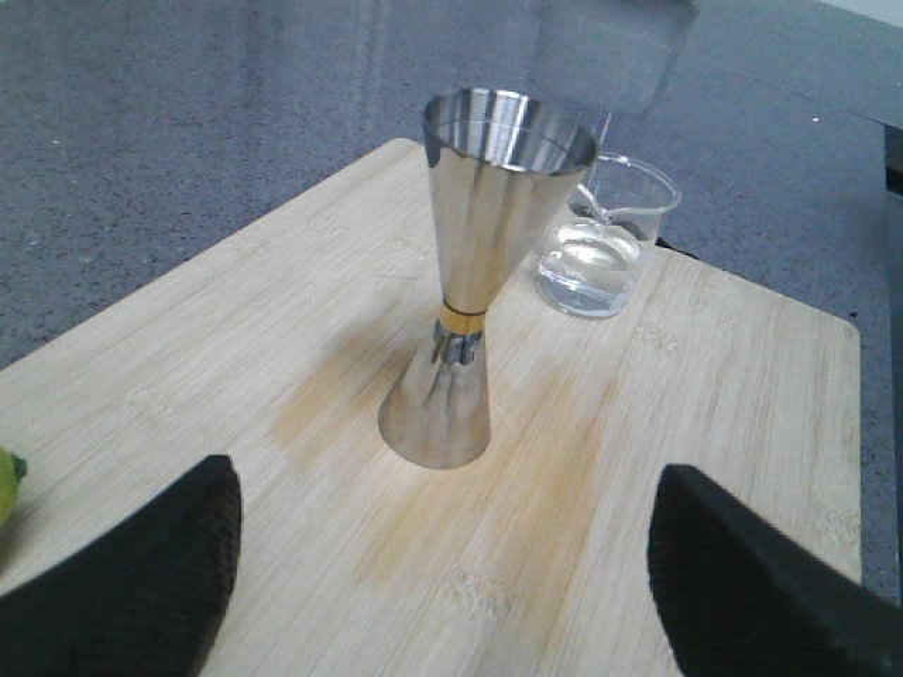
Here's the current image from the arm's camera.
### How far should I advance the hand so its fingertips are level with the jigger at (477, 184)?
Around 7.0 cm.

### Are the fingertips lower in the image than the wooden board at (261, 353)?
Yes.

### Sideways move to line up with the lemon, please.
10.9 cm to the left.

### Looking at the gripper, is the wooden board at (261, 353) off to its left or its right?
Left.

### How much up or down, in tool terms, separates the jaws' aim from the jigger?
4.2 cm up.

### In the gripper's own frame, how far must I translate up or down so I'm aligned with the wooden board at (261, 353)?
3.5 cm down.

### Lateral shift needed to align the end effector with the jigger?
0.7 cm to the right.

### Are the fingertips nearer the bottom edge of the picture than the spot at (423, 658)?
No.

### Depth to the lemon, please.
Around 17.7 cm.

